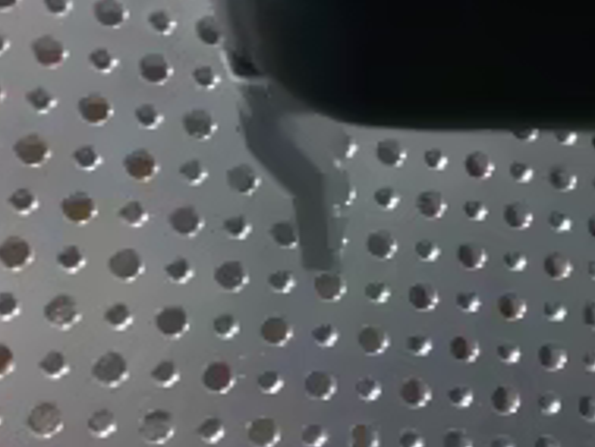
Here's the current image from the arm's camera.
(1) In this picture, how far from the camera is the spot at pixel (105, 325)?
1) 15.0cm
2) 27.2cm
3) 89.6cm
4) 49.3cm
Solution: 2
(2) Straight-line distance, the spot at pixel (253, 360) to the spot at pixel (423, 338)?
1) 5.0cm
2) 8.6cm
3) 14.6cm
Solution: 1
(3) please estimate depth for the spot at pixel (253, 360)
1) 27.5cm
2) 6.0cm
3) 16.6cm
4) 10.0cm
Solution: 1
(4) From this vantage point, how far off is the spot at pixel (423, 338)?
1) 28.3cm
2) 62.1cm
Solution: 1
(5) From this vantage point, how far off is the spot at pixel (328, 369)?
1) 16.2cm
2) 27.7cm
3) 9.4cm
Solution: 2
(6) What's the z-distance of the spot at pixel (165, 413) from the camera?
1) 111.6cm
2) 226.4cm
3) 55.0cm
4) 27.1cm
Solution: 4
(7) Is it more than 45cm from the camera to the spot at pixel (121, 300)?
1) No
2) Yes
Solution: 1
